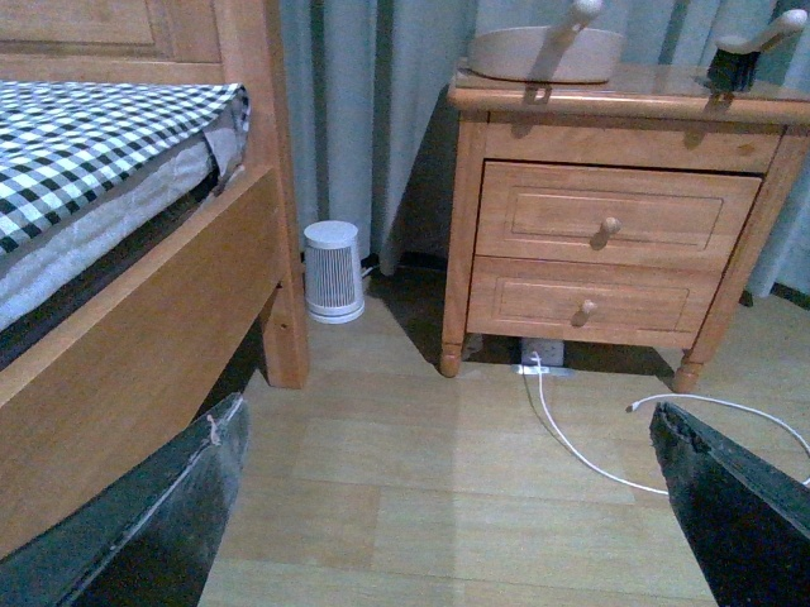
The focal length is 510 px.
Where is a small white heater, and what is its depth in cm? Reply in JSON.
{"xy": [333, 271], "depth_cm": 97.8}
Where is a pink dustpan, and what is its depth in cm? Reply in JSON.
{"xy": [548, 53], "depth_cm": 64.2}
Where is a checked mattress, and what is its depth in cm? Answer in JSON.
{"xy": [89, 139], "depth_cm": 37.9}
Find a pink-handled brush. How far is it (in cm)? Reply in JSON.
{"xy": [751, 53], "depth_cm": 63.4}
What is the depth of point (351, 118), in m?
1.006
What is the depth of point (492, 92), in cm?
65.3
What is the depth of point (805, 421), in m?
0.831
